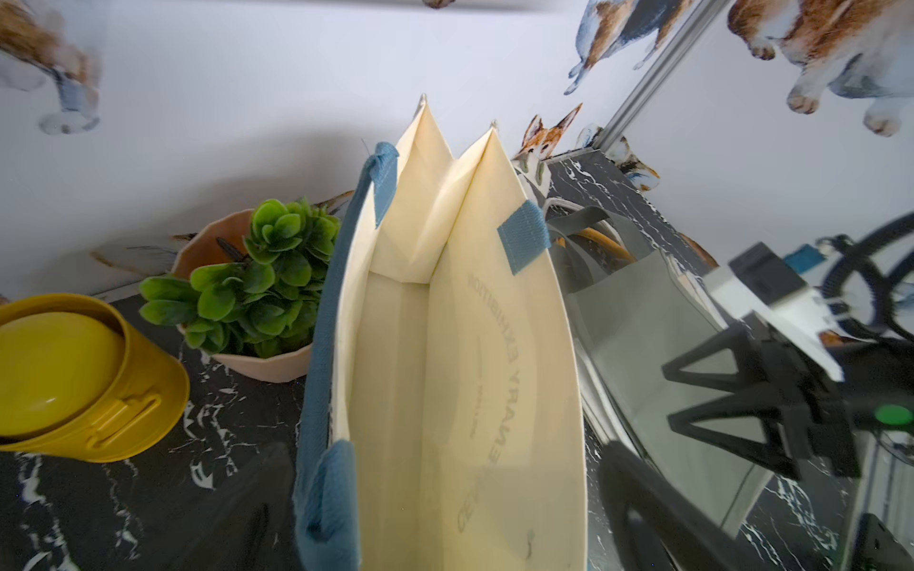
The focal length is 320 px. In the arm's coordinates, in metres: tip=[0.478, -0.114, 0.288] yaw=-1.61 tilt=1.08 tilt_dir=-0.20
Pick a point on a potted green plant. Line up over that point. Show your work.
Potted green plant: pixel (256, 281)
Spot straight below the gripper: (365, 490)
Offset right in the picture ≈ -0.100 m
Offset up in the picture ≈ 0.106 m
Picture right, in the arm's axes = (cos(yaw), sin(yaw)) = (cos(-1.61), sin(-1.61)) = (-0.039, -0.999)
Picture up, in the arm's axes = (-sin(yaw), cos(yaw)) = (0.999, -0.039)
Move = offset right · picture right + offset up · picture up = -0.100 · (-0.039, -0.999) + 0.106 · (0.999, -0.039) = (0.110, 0.096) m
New position = tip + move = (0.478, -0.114) + (0.110, 0.096) = (0.588, -0.018) m
Length of the move = √(0.110² + 0.096²) = 0.146 m
Lined up to begin with (within 0.02 m)? 0.146 ≥ 0.02, so no
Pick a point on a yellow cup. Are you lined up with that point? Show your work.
Yellow cup: pixel (74, 376)
Spot straight below the gripper: (365, 490)
Offset right in the picture ≈ -0.196 m
Offset up in the picture ≈ 0.051 m
Picture right, in the arm's axes = (cos(yaw), sin(yaw)) = (cos(-1.61), sin(-1.61)) = (-0.039, -0.999)
Picture up, in the arm's axes = (-sin(yaw), cos(yaw)) = (0.999, -0.039)
Move = offset right · picture right + offset up · picture up = -0.196 · (-0.039, -0.999) + 0.051 · (0.999, -0.039) = (0.059, 0.194) m
New position = tip + move = (0.478, -0.114) + (0.059, 0.194) = (0.537, 0.080) m
Length of the move = √(0.059² + 0.194²) = 0.203 m
Lined up (within 0.02 m)? 0.203 ≥ 0.02, so no
